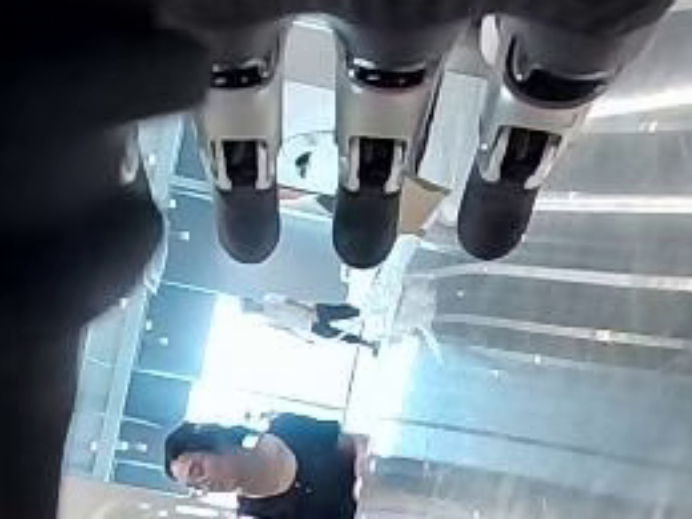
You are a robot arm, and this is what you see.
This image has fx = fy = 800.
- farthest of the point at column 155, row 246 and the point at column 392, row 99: the point at column 392, row 99
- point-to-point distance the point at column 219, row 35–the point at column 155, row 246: 60 mm
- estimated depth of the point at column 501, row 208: 187 mm
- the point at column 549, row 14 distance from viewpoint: 102 mm
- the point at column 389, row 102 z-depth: 169 mm
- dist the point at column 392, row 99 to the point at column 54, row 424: 118 mm
